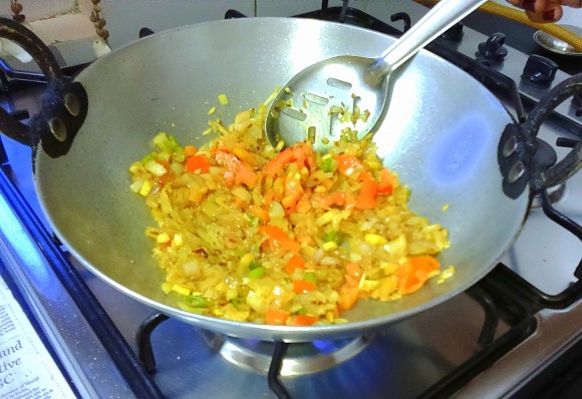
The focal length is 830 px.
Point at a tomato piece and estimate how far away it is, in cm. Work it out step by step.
Location: (280, 238)
Edge pixels: (261, 226), (298, 250)
Apparent size = sqrt((298 - 261)^2 + (250 - 226)^2) = 44 px
Real size ≈ 3.0 cm
Depth = focal length * real size / apparent size = 830 * 3.0 / 44 = 56.6 cm
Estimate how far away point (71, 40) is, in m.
0.691
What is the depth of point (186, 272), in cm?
52.2
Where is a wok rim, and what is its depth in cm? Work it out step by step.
Location: (275, 330)
Edge pixels: (34, 181), (464, 290)
Apparent size = sqrt((464 - 34)^2 + (290 - 181)^2) = 444 px
Real size ≈ 23.3 cm
Depth = focal length * real size / apparent size = 830 * 23.3 / 444 = 43.6 cm
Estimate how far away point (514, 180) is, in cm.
51.2
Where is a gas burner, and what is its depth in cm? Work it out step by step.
Location: (294, 353)
Edge pixels: (208, 343), (366, 347)
Apparent size = sqrt((366 - 208)^2 + (347 - 343)^2) = 158 px
Real size ≈ 9.7 cm
Depth = focal length * real size / apparent size = 830 * 9.7 / 158 = 51.0 cm
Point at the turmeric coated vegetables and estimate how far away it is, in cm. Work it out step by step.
Location: (280, 228)
Edge pixels: (132, 188), (449, 270)
Apparent size = sqrt((449 - 132)^2 + (270 - 188)^2) = 327 px
Real size ≈ 22.1 cm
Depth = focal length * real size / apparent size = 830 * 22.1 / 327 = 56.1 cm
